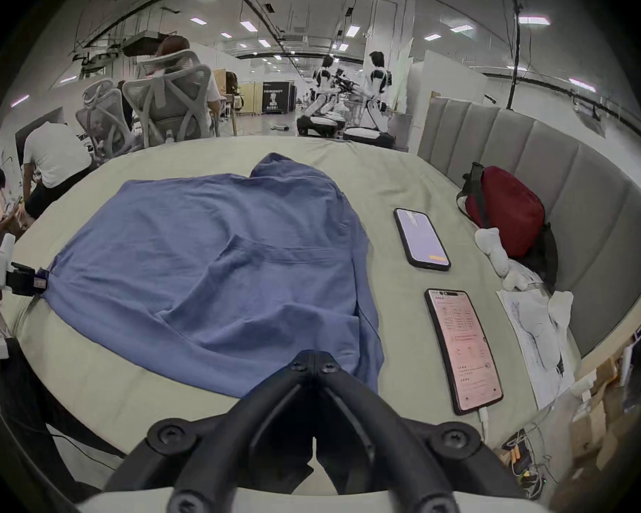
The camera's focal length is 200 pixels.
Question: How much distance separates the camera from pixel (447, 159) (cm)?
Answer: The camera is 67.9 centimetres from pixel (447, 159).

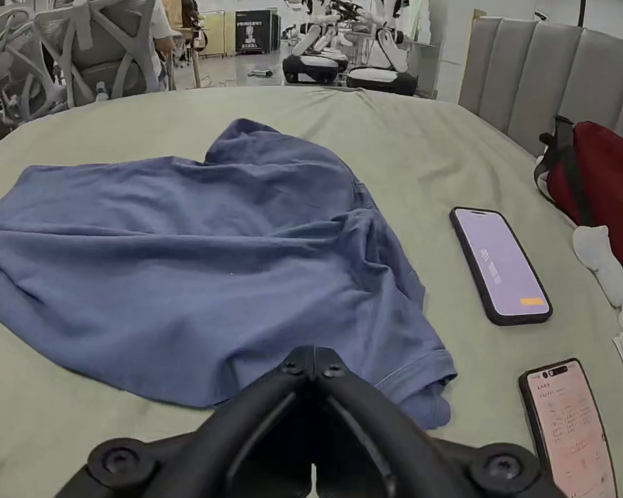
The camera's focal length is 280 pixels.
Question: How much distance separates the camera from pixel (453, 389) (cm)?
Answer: The camera is 15.9 centimetres from pixel (453, 389).

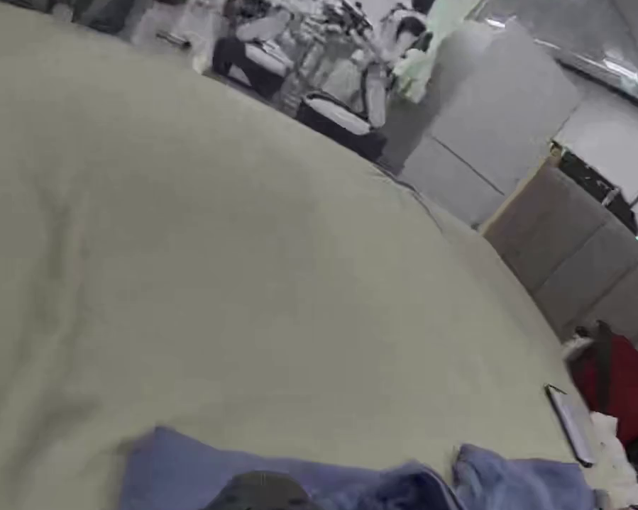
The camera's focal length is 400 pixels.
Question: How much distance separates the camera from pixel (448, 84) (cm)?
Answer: The camera is 311.7 centimetres from pixel (448, 84).

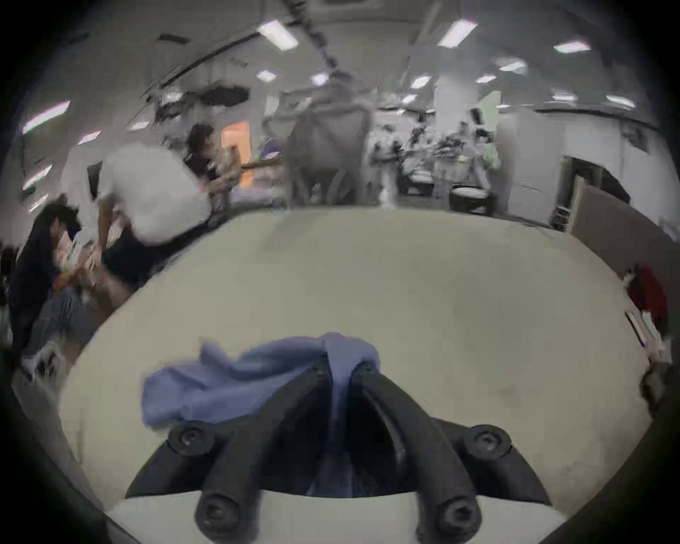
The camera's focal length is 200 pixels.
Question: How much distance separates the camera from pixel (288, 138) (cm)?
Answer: The camera is 72.9 centimetres from pixel (288, 138).

